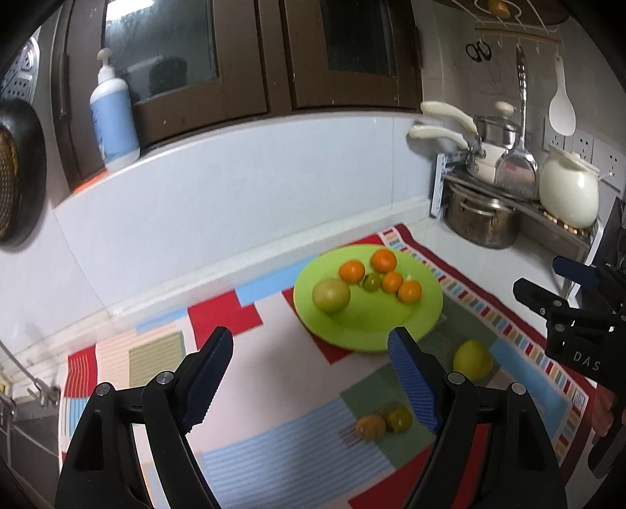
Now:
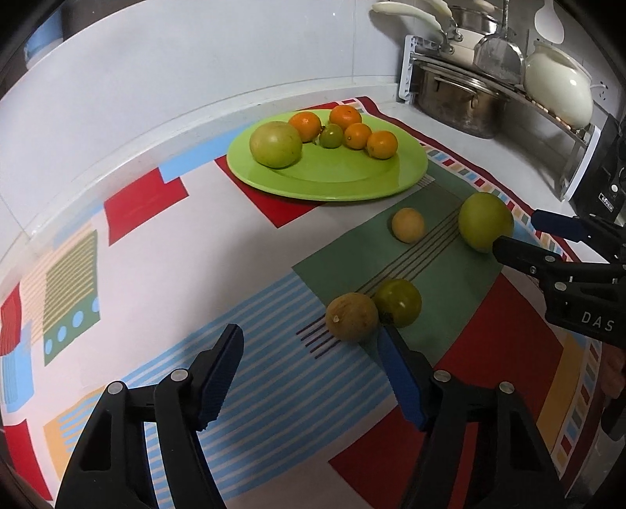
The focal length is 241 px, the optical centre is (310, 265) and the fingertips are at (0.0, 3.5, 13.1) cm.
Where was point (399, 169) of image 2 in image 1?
[420, 316]
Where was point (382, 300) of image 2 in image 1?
[389, 420]
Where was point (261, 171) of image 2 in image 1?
[319, 316]
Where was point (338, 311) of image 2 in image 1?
[363, 424]
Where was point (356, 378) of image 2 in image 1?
[370, 458]
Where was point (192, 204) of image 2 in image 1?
[265, 333]
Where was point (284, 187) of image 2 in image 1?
[336, 335]
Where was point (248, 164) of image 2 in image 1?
[310, 307]
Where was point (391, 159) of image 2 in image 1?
[415, 304]
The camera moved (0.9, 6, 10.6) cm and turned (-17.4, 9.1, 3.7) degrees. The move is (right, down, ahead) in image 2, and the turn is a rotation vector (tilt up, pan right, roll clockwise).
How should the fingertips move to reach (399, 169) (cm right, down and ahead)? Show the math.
In image 1: (420, 316)
Lens distortion: too large to triangulate
Estimated depth ~ 21.4 cm
Right of the camera ~ 8.9 cm
Down from the camera ~ -9.6 cm
From the fingertips = (right, down, depth) - fingertips = (8.9, -9.6, 21.4) - (0.0, 3.5, 13.1) = (8.9, -13.1, 8.3) cm
Is that point where the fingertips would close? no
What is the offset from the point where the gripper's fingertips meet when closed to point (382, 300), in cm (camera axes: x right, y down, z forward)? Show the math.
In image 1: (389, 420)
Lens distortion: too large to triangulate
Estimated depth ~ 12.6 cm
Right of the camera ~ 3.9 cm
Down from the camera ~ 1.9 cm
From the fingertips = (right, down, depth) - fingertips = (3.9, 1.9, 12.6) - (0.0, 3.5, 13.1) = (3.9, -1.6, -0.5) cm
Is that point where the fingertips would close? maybe
